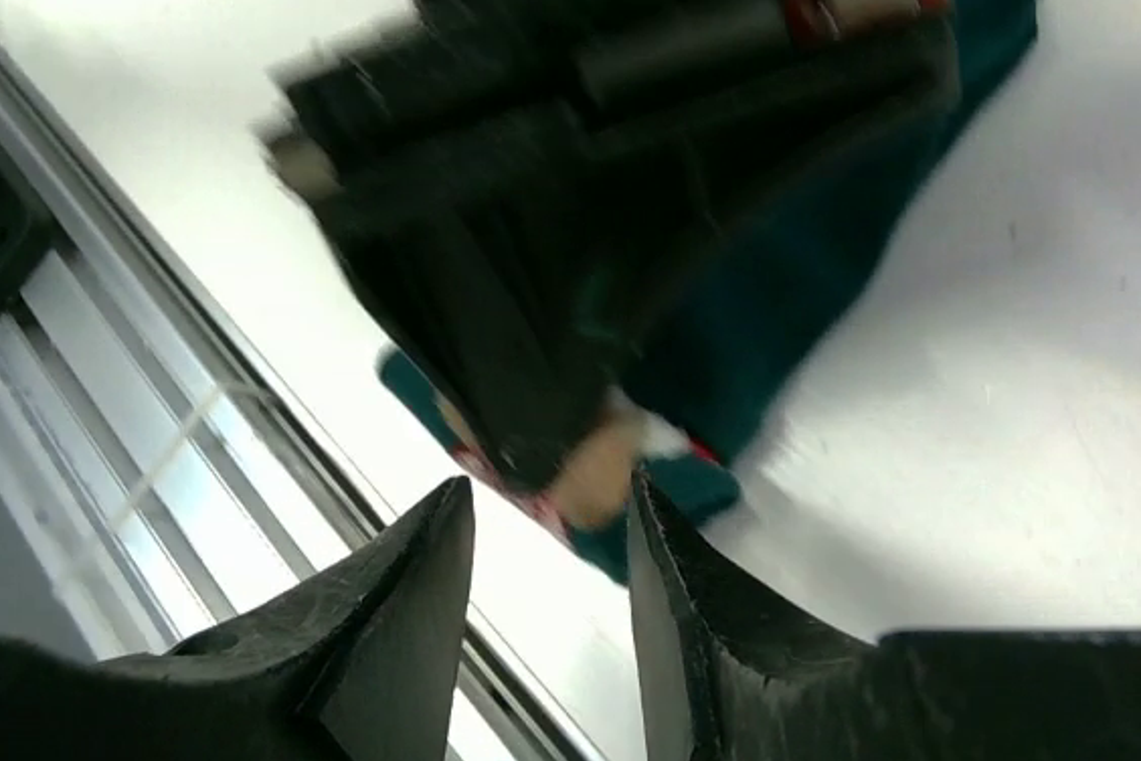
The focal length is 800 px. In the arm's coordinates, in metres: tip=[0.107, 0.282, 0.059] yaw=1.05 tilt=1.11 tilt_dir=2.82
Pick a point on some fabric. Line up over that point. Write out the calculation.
Fabric: pixel (713, 369)
Spot straight below the gripper: (603, 509)
Gap right in the image ≈ 0.024 m
Gap up in the image ≈ 0.033 m
Image right, in the arm's axes = (cos(yaw), sin(yaw)) = (cos(1.05), sin(1.05)) = (0.498, 0.867)
Image up, in the arm's axes = (-sin(yaw), cos(yaw)) = (-0.867, 0.498)
Move = gap right × image right + gap up × image up = 0.024 × (0.498, 0.867) + 0.033 × (-0.867, 0.498) = (-0.017, 0.037) m
New position = tip + move = (0.107, 0.282) + (-0.017, 0.037) = (0.090, 0.319) m
Length of the move = √((-0.017)² + 0.037²) = 0.041 m
Lined up before moving (within 0.02 m)? 0.041 ≥ 0.02, so no
